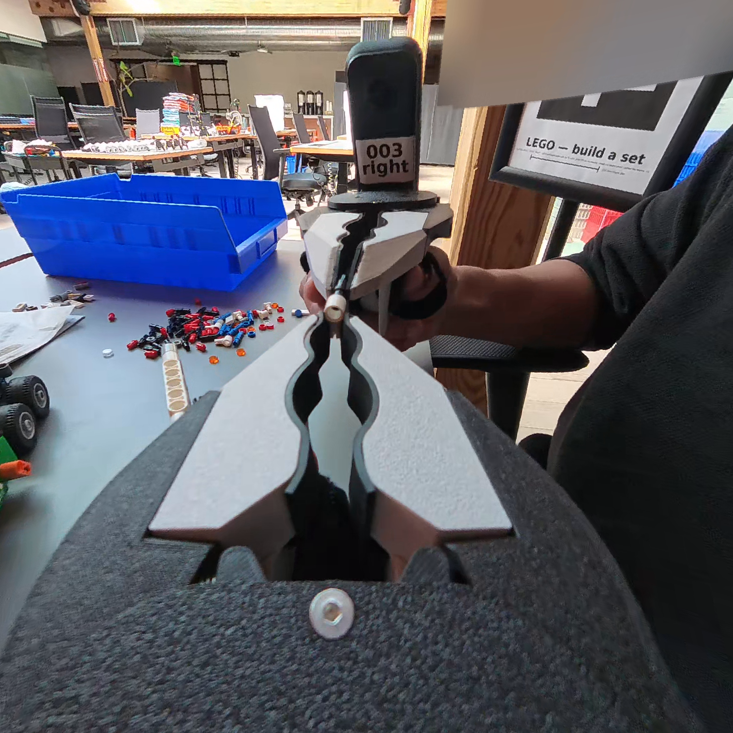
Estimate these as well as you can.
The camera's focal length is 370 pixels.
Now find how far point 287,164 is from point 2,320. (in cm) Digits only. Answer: 393.7
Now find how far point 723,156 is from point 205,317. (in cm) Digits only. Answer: 44.9
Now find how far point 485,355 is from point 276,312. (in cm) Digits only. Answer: 23.9
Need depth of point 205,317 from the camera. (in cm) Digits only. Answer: 37.4
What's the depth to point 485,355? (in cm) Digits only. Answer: 41.9
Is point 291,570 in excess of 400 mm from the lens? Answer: no
